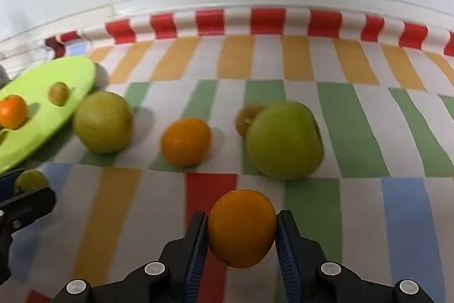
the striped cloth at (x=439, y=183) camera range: 16.4cm
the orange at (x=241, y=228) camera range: 10.6cm
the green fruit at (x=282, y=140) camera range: 15.0cm
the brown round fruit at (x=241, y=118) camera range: 19.3cm
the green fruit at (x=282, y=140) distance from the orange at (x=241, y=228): 6.2cm
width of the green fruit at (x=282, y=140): 4.6cm
